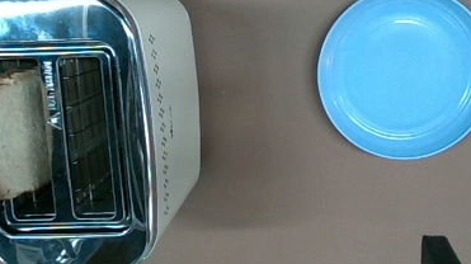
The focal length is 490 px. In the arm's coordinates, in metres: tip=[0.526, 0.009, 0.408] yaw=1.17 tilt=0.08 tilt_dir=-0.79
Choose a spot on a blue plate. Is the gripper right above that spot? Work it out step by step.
Blue plate: at (405, 65)
Where the gripper would land: (311, 57)
Offset right in the picture: about 0.108 m
Offset up in the picture: about -0.010 m
Picture right, in the arm's axes = (cos(yaw), sin(yaw)) = (cos(1.17), sin(1.17)) = (0.390, 0.921)
Picture up, in the arm's axes = (-sin(yaw), cos(yaw)) = (-0.921, 0.390)
Move = offset right * picture right + offset up * picture up = 0.108 * (0.390, 0.921) + (-0.010) * (-0.921, 0.390) = (0.051, 0.096) m
New position = tip + move = (0.526, 0.009) + (0.051, 0.096) = (0.577, 0.105) m
Length of the move = sqrt(0.051^2 + 0.096^2) = 0.109 m
Lined up (within 0.02 m)? 0.109 >= 0.02, so no
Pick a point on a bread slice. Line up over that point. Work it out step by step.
Bread slice: at (5, 137)
Where the gripper would land: (311, 57)
Offset right in the picture: about -0.236 m
Offset up in the picture: about -0.028 m
Picture right, in the arm's axes = (cos(yaw), sin(yaw)) = (cos(1.17), sin(1.17)) = (0.390, 0.921)
Picture up, in the arm's axes = (-sin(yaw), cos(yaw)) = (-0.921, 0.390)
Move = offset right * picture right + offset up * picture up = -0.236 * (0.390, 0.921) + (-0.028) * (-0.921, 0.390) = (-0.066, -0.228) m
New position = tip + move = (0.526, 0.009) + (-0.066, -0.228) = (0.460, -0.219) m
Length of the move = sqrt((-0.066)^2 + (-0.228)^2) = 0.237 m
Lined up already (within 0.02 m)? 0.237 >= 0.02, so no
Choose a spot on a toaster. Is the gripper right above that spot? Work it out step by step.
Toaster: at (109, 48)
Where the gripper would land: (311, 57)
Offset right in the picture: about -0.157 m
Offset up in the picture: about 0.038 m
Picture right, in the arm's axes = (cos(yaw), sin(yaw)) = (cos(1.17), sin(1.17)) = (0.390, 0.921)
Picture up, in the arm's axes = (-sin(yaw), cos(yaw)) = (-0.921, 0.390)
Move = offset right * picture right + offset up * picture up = -0.157 * (0.390, 0.921) + 0.038 * (-0.921, 0.390) = (-0.096, -0.130) m
New position = tip + move = (0.526, 0.009) + (-0.096, -0.130) = (0.430, -0.121) m
Length of the move = sqrt((-0.096)^2 + (-0.130)^2) = 0.162 m
Lined up (within 0.02 m)? 0.162 >= 0.02, so no
